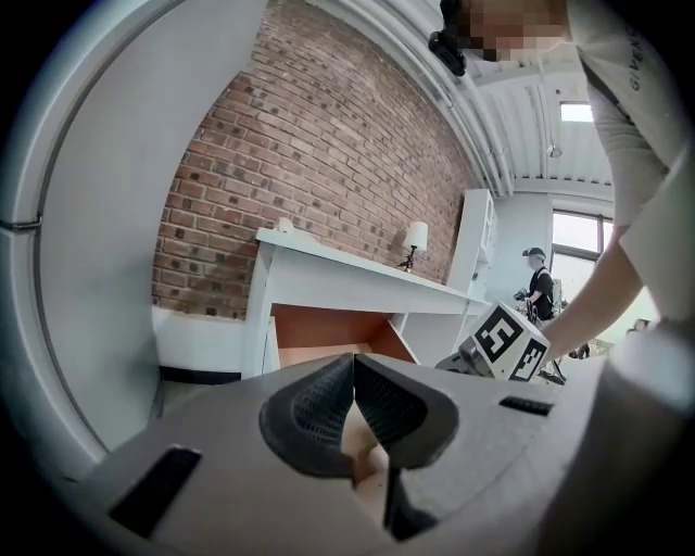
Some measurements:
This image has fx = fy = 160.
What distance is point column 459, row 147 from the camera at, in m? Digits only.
1.408
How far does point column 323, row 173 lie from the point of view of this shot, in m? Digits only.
0.715
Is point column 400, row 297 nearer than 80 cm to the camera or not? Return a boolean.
True
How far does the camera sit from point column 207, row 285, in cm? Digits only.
55.0
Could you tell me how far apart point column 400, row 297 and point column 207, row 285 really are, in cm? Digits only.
71.8
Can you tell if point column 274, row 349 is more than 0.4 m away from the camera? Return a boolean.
False
